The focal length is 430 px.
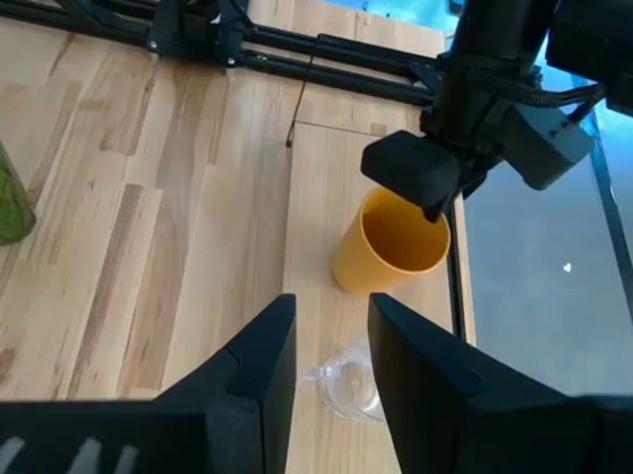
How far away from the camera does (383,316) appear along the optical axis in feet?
0.300

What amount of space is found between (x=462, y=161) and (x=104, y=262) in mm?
383

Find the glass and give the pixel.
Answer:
(348, 382)

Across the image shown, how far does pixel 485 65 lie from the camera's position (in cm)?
31.2

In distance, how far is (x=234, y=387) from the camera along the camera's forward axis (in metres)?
0.060

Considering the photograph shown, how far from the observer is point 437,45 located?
2.486ft

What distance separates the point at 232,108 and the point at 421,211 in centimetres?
32.4

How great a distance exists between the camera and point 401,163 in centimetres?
31.9

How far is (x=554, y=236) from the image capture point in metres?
1.848

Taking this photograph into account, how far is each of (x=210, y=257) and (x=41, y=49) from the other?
1.238 ft

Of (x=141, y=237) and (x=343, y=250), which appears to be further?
(x=141, y=237)

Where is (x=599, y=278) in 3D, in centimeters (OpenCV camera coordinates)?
(117.3, 17.2, 181.5)

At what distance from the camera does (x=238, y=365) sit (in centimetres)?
6.6

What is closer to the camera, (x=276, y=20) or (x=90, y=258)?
(x=90, y=258)

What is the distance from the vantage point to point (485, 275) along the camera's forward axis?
1.675 m

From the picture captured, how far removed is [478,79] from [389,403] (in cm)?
28.7

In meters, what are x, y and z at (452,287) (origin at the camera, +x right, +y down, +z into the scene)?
(0.168, 0.063, 0.534)

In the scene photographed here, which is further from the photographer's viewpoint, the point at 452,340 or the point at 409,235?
the point at 409,235
